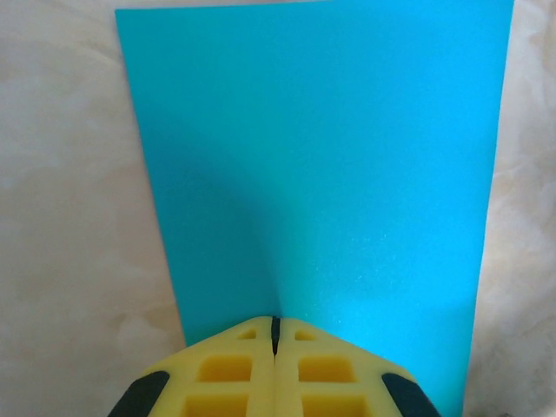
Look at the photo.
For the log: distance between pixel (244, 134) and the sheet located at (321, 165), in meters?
about 0.022 m
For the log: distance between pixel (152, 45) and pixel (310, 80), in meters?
about 0.036 m
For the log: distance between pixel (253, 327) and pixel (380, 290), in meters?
about 0.045 m
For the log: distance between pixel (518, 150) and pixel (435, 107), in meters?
about 0.044 m
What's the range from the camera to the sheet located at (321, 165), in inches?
about 3.5 in
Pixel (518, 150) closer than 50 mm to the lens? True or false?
false
